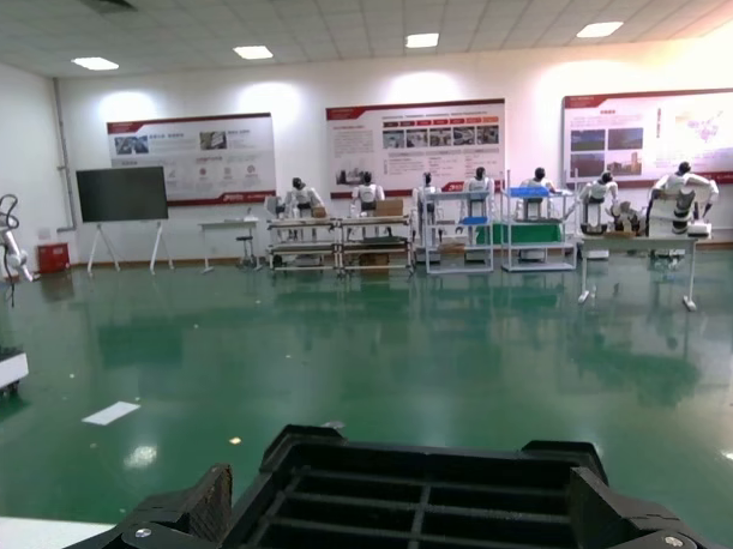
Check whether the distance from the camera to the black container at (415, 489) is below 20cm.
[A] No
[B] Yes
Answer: A
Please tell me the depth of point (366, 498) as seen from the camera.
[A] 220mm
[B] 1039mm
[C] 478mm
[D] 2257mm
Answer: C
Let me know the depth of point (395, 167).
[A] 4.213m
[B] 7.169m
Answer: B
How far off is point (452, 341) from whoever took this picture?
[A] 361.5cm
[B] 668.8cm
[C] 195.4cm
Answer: A
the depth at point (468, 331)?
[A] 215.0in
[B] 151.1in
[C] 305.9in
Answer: B
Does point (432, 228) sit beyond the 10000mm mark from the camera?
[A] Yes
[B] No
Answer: B
